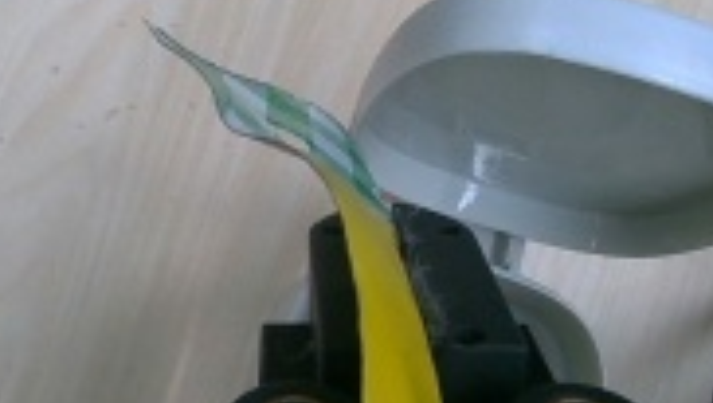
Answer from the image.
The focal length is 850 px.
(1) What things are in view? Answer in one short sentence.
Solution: There are black gripper jaws, a yellow, green and white cloth-like piece, a hollow grey object with another rounded grey part below it, and a pale wood-look surface.
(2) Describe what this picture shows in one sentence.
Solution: Black gripper jaws hold a thin, cloth-like piece that is yellow with a green and white checked end, over a pale wood-look surface with a rounded, hollow grey object nearby.
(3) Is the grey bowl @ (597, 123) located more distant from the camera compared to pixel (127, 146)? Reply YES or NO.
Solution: NO.
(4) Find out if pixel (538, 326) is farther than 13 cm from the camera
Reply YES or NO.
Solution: YES.
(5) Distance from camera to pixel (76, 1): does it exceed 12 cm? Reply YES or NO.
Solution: YES.
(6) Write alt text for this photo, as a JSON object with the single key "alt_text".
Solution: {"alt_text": "A black gripper holding a yellow piece of cloth-like material with a green and white checked tip, beside a rounded grey object on a light wood-look surface."}
